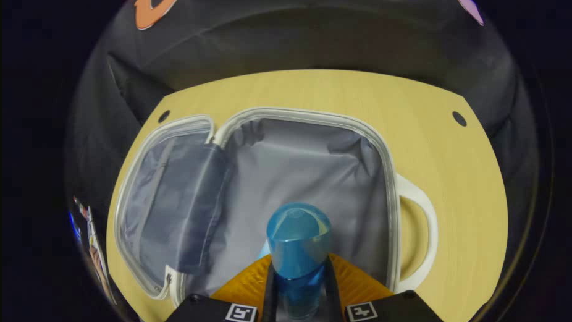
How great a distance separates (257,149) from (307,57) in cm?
37.6

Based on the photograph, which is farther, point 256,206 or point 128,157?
point 128,157

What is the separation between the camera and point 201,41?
0.461m

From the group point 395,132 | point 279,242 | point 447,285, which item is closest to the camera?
point 279,242

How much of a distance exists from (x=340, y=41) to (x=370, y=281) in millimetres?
583

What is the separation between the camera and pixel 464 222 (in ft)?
0.703

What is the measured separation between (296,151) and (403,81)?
38.2 centimetres

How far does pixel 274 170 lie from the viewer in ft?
0.977

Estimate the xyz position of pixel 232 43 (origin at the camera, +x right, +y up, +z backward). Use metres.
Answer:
(-0.154, 0.382, -0.473)

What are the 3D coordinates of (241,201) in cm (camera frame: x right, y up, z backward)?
(-6.3, -6.3, -27.9)

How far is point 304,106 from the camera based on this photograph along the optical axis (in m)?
0.402

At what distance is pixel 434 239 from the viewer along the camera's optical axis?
186 mm

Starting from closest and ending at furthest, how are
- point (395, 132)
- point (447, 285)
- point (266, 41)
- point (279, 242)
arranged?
point (279, 242) < point (447, 285) < point (395, 132) < point (266, 41)

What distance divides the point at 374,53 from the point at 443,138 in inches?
13.15

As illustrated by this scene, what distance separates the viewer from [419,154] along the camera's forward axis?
0.299 meters

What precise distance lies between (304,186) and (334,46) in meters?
0.452

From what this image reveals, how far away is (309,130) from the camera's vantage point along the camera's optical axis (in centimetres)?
27.5

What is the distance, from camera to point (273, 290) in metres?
0.088

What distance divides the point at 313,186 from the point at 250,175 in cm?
9.5

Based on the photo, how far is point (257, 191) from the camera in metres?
0.284

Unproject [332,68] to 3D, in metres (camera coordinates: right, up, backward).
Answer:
(0.127, 0.306, -0.524)

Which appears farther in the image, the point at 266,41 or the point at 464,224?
the point at 266,41

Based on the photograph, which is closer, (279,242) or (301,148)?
(279,242)
